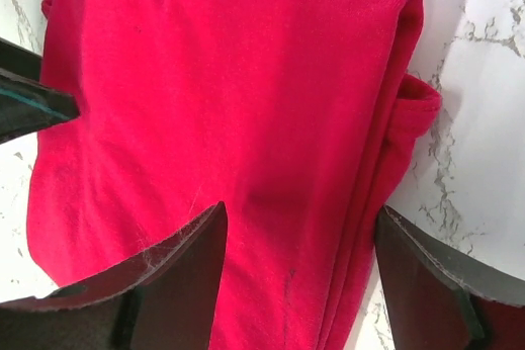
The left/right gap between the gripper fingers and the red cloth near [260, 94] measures 14 mm to the left.
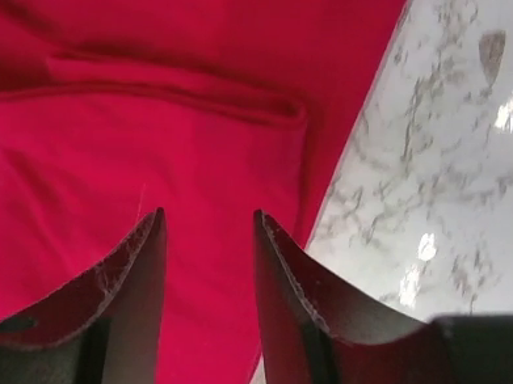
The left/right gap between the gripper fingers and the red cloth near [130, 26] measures 28 mm to the left.
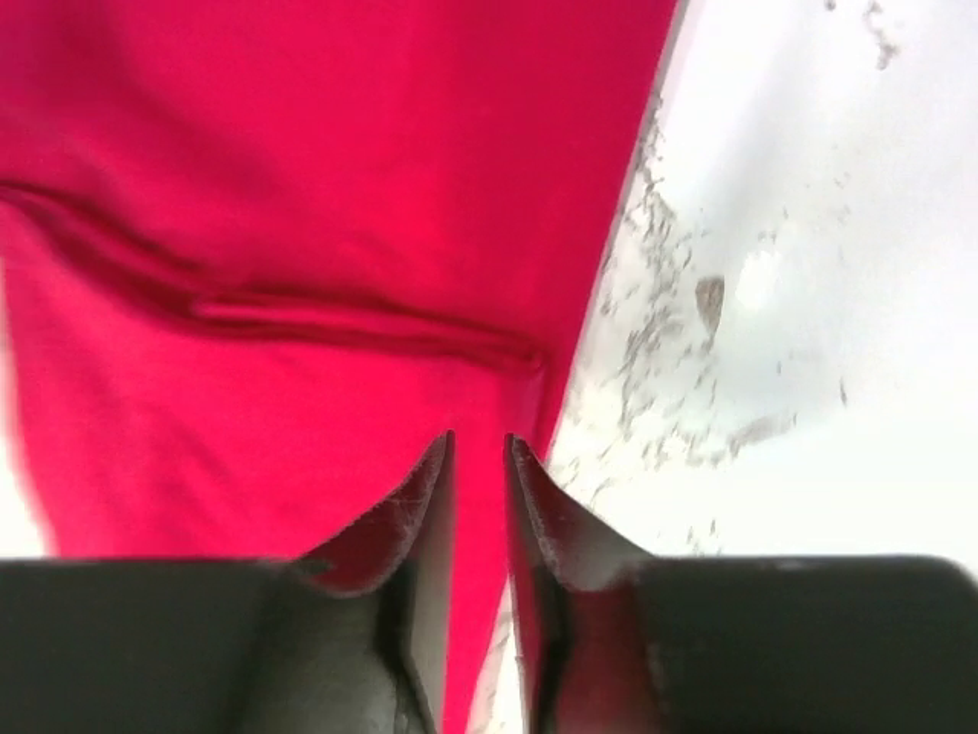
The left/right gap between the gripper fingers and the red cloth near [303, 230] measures 52 mm to the left.
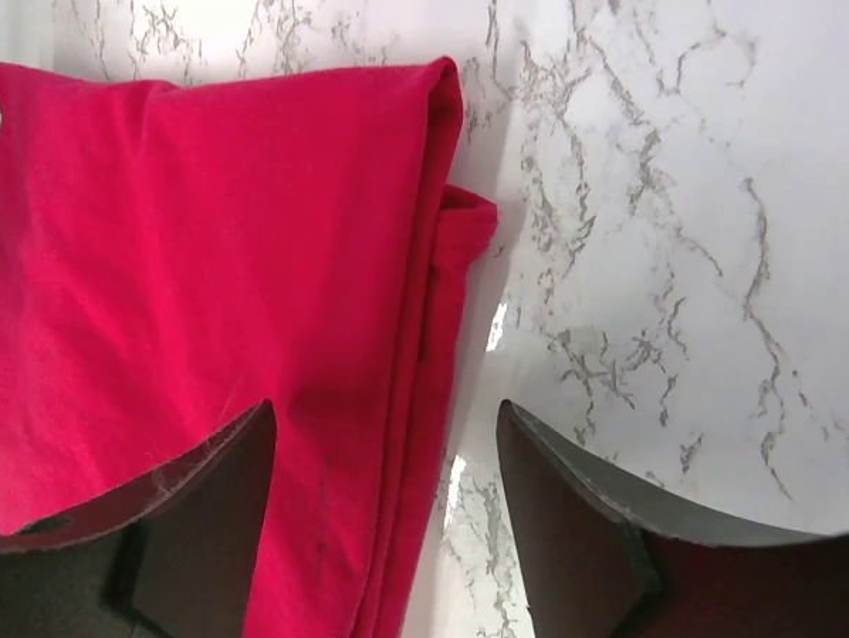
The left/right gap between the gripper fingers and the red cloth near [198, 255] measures 57 mm to the left.
